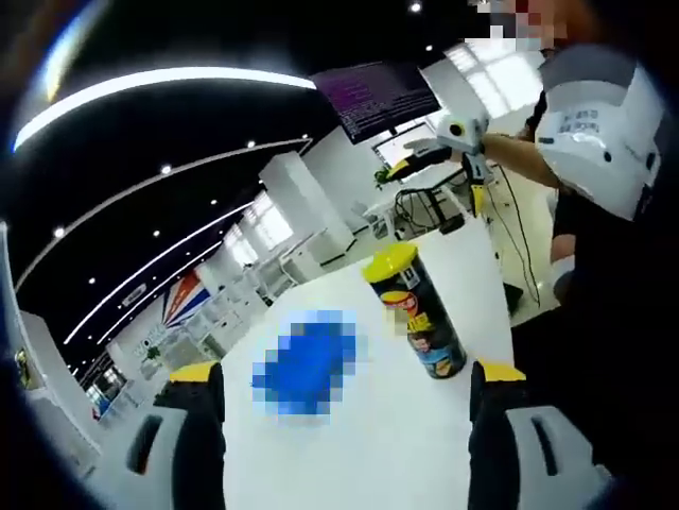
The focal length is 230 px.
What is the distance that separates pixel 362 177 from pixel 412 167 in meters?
4.72

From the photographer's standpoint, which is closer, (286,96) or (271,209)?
(286,96)

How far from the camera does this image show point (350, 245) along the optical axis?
190.25 inches

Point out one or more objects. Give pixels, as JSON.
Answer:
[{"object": "white table", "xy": [424, 446]}]

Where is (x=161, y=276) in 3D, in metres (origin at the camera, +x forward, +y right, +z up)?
(4.764, -5.324, -0.523)

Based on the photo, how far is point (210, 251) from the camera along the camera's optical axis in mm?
5542

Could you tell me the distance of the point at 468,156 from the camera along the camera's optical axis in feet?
1.03

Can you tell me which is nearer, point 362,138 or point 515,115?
point 362,138

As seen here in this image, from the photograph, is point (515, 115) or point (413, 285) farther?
point (515, 115)

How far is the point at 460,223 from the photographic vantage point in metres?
0.71

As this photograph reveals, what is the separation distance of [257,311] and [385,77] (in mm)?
2636

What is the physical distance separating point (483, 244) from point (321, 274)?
10.123ft

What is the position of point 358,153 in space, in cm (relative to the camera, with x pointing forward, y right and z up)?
(462.3, 23.1, 233.9)

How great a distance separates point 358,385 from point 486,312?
0.897 feet

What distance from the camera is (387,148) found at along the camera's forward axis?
94.1cm

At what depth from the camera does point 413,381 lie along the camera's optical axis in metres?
0.32

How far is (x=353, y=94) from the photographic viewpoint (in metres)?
0.75

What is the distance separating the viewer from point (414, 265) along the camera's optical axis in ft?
0.77
